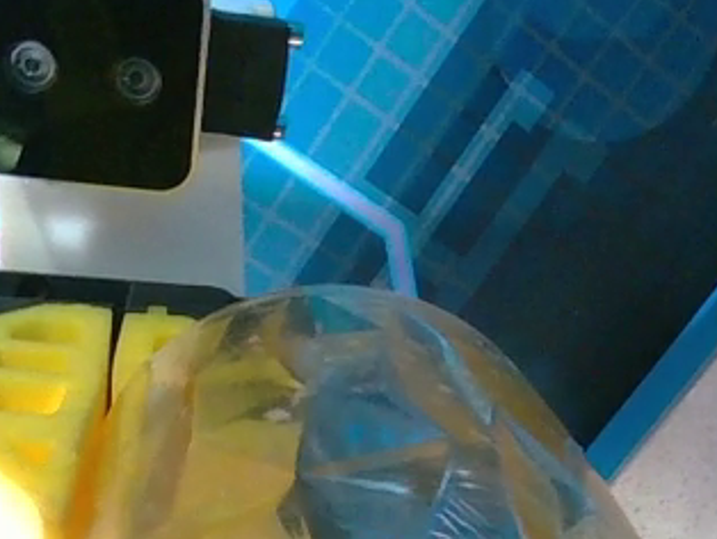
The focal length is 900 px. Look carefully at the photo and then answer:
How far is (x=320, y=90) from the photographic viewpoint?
0.674 m

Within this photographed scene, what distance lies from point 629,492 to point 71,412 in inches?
24.88

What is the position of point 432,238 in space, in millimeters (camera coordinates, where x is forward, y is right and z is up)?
(714, 59, 23)

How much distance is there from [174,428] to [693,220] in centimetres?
70.3

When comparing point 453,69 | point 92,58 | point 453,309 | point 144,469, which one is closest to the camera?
point 144,469

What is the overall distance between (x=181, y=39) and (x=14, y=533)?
0.099 metres

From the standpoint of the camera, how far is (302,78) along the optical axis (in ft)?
2.200

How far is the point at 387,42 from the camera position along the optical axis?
26.45 inches

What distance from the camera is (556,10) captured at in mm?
681

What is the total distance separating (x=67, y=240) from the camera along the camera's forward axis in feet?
0.609

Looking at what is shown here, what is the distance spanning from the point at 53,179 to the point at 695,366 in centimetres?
64.5

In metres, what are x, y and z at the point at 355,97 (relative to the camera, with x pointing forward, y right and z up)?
(0.678, -0.002, 0.125)

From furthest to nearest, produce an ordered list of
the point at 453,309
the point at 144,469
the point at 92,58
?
the point at 453,309, the point at 92,58, the point at 144,469

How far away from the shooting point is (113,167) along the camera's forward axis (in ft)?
0.575

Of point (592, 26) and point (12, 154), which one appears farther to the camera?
point (592, 26)

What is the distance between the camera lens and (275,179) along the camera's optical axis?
68.6 centimetres

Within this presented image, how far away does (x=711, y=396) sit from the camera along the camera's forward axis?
664mm

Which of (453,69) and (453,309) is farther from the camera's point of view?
(453,309)

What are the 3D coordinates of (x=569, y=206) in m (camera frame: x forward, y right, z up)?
(0.720, 0.168, 0.049)

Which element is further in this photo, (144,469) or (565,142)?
(565,142)

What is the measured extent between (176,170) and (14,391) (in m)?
0.066

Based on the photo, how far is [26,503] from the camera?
0.331ft

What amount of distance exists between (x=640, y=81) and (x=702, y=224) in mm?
131
